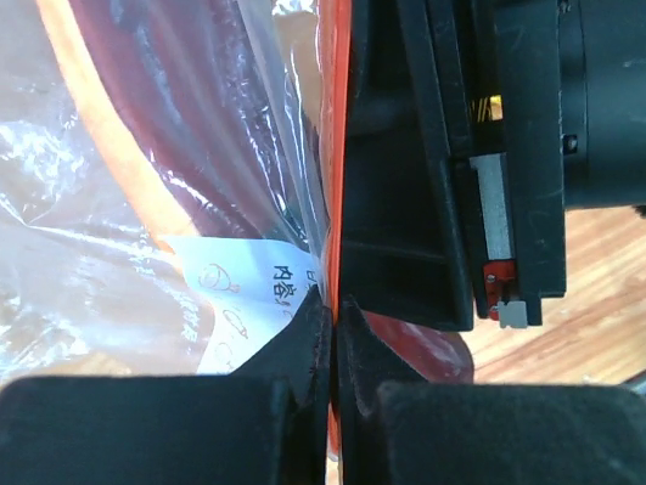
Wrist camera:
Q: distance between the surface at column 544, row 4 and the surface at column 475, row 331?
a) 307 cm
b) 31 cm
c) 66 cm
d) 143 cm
b) 31 cm
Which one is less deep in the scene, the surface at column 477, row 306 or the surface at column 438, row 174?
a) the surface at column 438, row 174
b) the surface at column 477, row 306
a) the surface at column 438, row 174
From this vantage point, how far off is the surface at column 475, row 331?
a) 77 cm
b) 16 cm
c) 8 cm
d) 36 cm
d) 36 cm
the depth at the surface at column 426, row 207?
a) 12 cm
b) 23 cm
a) 12 cm
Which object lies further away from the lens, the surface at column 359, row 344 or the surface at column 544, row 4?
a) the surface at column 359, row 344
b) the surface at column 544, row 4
a) the surface at column 359, row 344
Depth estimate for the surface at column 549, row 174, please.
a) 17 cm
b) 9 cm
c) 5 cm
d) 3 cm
b) 9 cm
